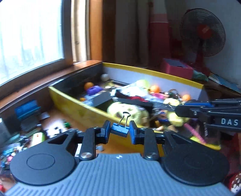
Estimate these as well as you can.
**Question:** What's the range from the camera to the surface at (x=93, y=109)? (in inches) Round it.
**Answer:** 9 in, roughly.

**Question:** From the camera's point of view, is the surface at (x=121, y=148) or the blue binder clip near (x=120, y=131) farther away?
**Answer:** Probably the surface at (x=121, y=148).

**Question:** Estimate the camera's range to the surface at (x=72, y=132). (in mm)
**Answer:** Its depth is about 90 mm.

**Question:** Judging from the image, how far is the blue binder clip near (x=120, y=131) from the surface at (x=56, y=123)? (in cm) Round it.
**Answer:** About 28 cm, straight-line.

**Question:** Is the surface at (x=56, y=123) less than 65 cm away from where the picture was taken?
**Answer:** Yes.

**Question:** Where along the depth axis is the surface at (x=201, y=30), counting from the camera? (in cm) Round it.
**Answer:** It's roughly 62 cm from the lens.

